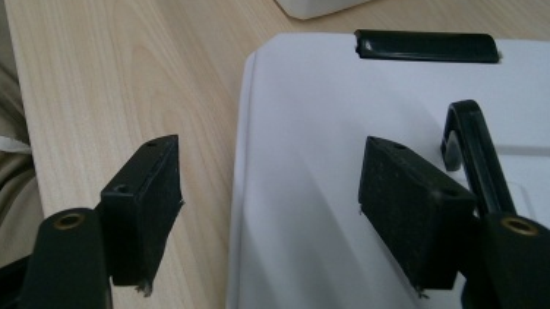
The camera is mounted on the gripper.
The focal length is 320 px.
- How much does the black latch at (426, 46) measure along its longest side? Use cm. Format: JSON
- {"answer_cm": 7}
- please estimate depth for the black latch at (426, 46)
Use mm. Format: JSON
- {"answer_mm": 155}
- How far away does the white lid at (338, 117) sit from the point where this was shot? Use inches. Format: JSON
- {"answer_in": 6}
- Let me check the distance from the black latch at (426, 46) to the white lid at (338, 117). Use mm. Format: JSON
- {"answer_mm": 61}
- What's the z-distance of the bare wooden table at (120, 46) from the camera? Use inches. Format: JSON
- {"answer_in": 8}
